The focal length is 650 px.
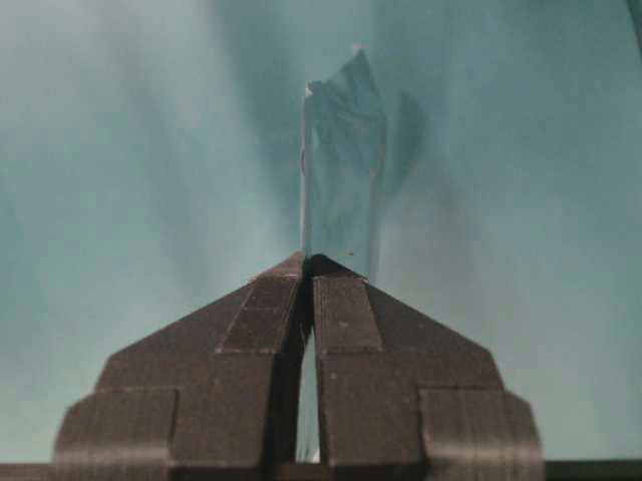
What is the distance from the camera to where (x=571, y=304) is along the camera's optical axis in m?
0.32

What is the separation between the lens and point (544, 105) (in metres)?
0.30

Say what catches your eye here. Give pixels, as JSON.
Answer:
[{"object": "bag", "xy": [341, 161]}]

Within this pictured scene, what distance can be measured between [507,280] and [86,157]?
0.748ft

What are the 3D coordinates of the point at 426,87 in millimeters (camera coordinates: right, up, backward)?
(52, 77, -308)

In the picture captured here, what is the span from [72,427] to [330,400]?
32 millimetres

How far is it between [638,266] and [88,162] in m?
0.28

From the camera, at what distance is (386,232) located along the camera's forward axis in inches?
12.83

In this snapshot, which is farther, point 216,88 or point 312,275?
point 216,88

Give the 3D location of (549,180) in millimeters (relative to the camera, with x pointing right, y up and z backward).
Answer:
(109, 32, -306)

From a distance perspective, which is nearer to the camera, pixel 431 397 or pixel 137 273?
pixel 431 397

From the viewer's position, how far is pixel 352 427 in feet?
0.26

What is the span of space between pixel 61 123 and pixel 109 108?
1.17 inches

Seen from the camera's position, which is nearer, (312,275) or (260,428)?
(260,428)

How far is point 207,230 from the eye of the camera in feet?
1.13

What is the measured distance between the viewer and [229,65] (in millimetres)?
324

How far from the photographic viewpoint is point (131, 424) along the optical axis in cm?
7.8

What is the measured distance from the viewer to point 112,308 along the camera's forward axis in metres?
0.36
